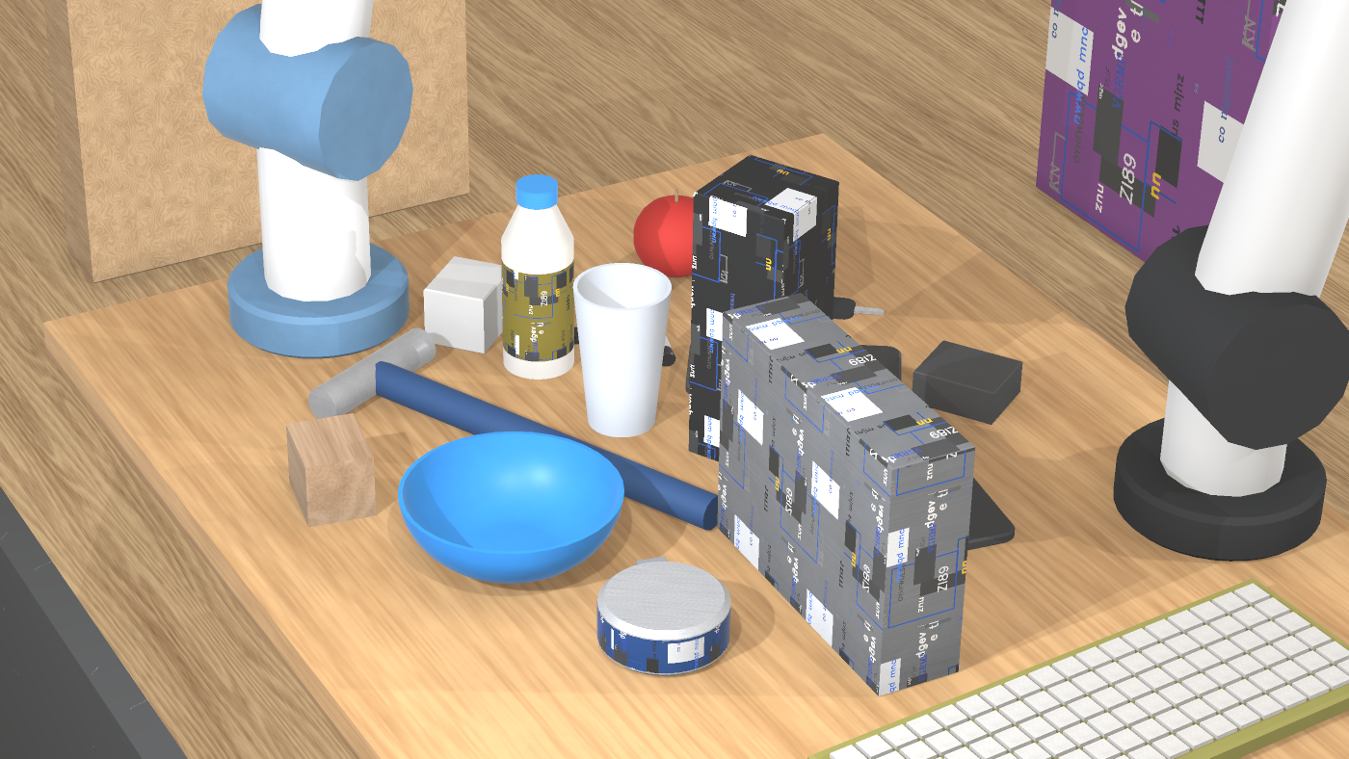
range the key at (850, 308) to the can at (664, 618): 1.6 feet
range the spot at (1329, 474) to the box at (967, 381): 5.2 feet
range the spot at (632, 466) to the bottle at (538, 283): 0.6 feet
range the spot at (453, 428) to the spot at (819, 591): 1.2 feet
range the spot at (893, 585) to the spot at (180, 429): 1.9 feet
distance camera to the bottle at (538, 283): 7.2 feet
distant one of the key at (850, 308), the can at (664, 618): The key
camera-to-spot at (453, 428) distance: 7.1 feet
